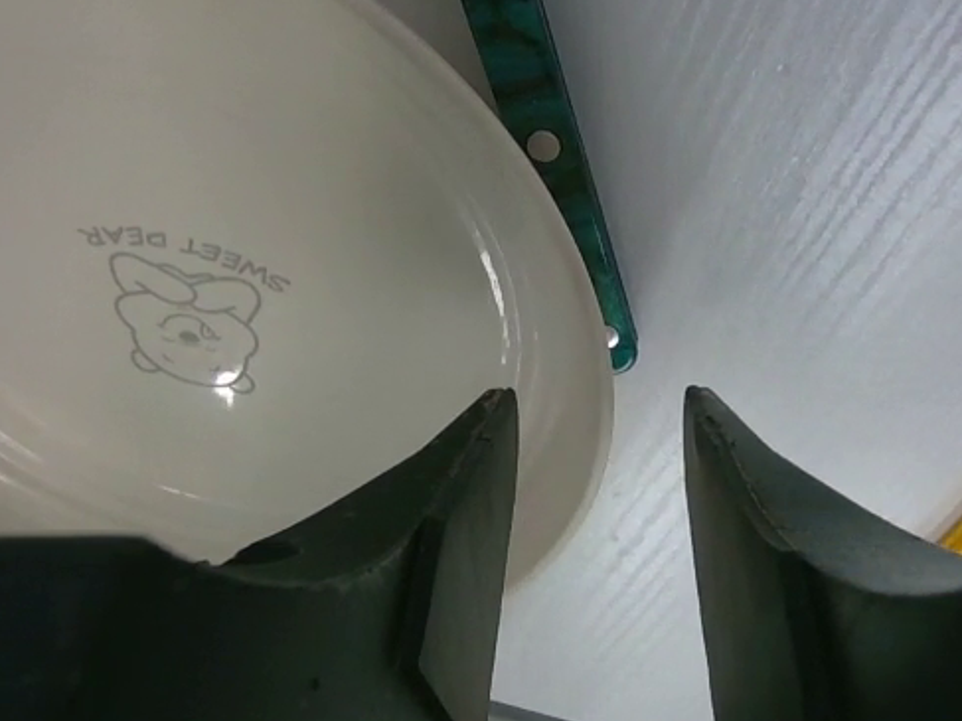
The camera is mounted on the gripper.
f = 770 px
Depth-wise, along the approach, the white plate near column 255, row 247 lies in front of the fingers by 1.4 in.
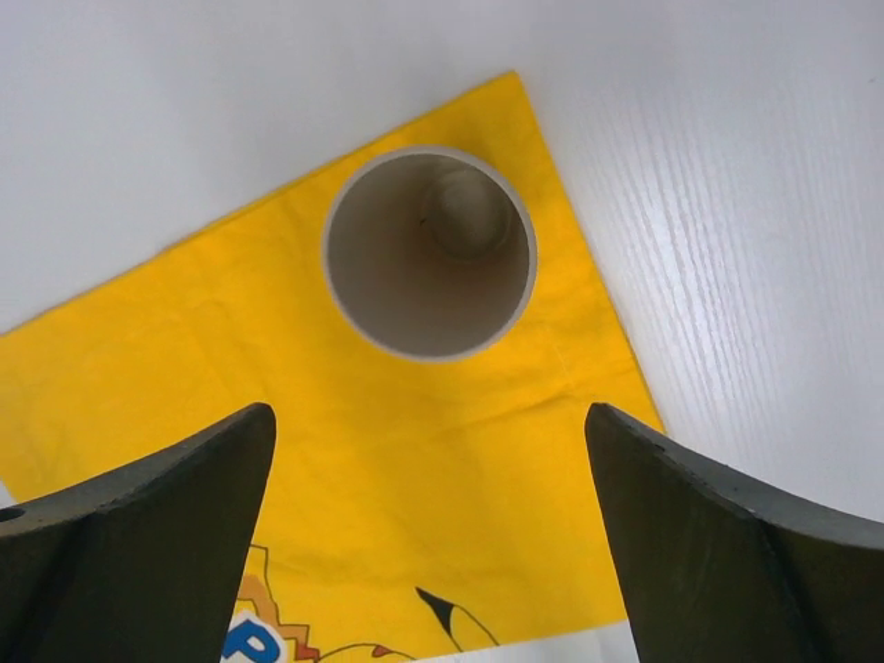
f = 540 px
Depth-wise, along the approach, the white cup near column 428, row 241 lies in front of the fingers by 7.2 in.
